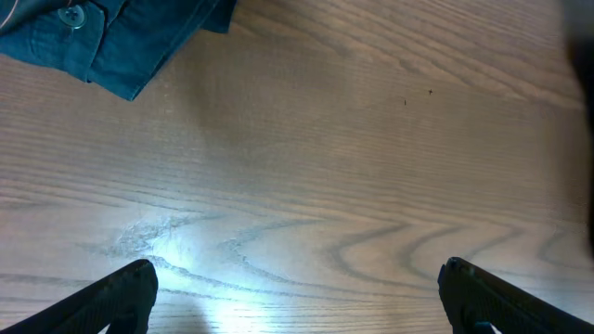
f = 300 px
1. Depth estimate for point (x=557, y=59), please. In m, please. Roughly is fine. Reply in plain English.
The distance between the lens and point (x=557, y=59) is 0.42 meters.
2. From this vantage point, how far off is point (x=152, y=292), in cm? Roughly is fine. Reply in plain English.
The camera is separated from point (x=152, y=292) by 10 centimeters.
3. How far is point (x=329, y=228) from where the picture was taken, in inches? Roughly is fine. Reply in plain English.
From the viewpoint of this photo, point (x=329, y=228) is 13 inches away.
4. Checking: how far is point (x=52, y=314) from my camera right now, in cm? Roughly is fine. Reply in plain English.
Point (x=52, y=314) is at a depth of 6 centimeters.
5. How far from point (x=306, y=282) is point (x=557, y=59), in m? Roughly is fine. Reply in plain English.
Measured point to point, point (x=557, y=59) and point (x=306, y=282) are 0.46 meters apart.
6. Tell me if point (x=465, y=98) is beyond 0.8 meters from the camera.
nope
